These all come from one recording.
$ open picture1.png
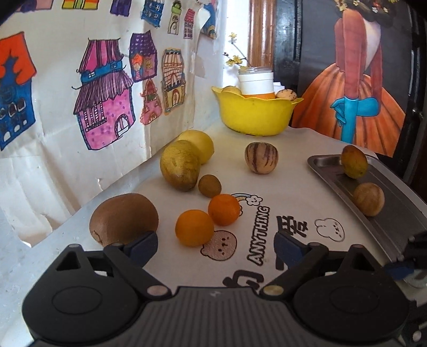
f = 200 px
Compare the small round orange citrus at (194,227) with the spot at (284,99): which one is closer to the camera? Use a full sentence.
Of the spot at (284,99) and the small round orange citrus at (194,227), the one nearer the lens is the small round orange citrus at (194,227).
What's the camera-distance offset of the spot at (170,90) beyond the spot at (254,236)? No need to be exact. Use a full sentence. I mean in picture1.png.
The depth gap between the spot at (254,236) and the farther spot at (170,90) is 8 cm.
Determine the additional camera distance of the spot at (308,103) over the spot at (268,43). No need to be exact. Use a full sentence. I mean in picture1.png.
The depth gap between the spot at (268,43) and the farther spot at (308,103) is 25 cm.
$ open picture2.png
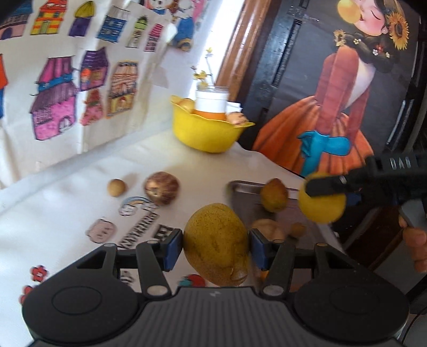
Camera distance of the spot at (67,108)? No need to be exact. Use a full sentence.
From the lens, the spot at (67,108) is about 20 cm away.
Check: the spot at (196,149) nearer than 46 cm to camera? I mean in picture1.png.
yes
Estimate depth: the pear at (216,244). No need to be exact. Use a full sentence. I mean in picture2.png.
The pear at (216,244) is at a depth of 12 cm.
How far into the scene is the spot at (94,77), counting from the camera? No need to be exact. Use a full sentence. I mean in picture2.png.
The depth of the spot at (94,77) is 22 cm.
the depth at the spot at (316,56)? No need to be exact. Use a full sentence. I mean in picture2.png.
The spot at (316,56) sits 58 cm from the camera.
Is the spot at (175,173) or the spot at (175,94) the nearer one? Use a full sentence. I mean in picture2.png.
Of the two, the spot at (175,173) and the spot at (175,94), the one nearest the camera is the spot at (175,173).
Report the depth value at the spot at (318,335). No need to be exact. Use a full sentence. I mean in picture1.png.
Relative to the camera, the spot at (318,335) sits at a depth of 4 cm.
